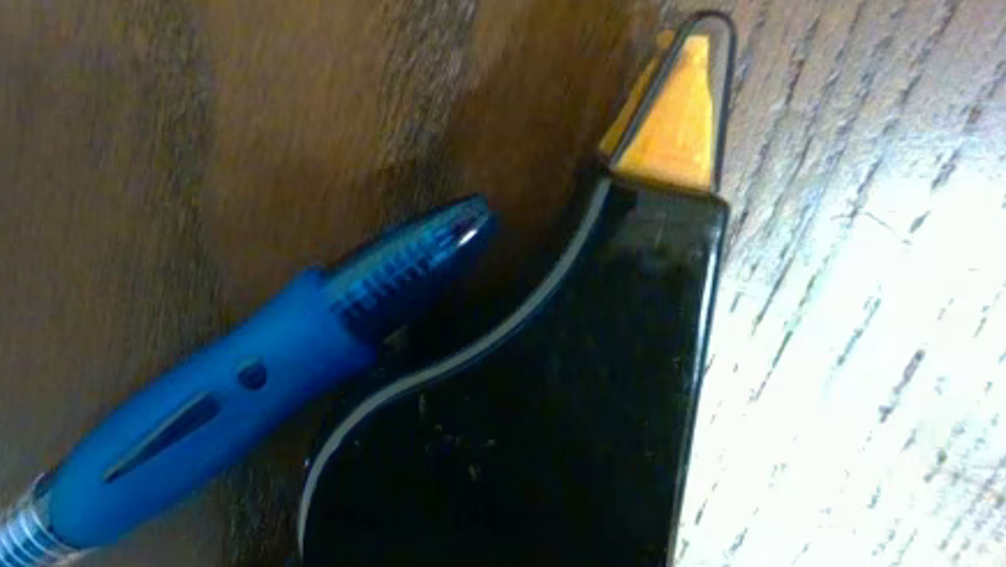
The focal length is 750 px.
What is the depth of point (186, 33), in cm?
7.0
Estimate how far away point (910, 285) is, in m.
0.079
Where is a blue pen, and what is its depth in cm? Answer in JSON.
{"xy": [190, 422], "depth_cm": 7.7}
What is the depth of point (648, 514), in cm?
7.4
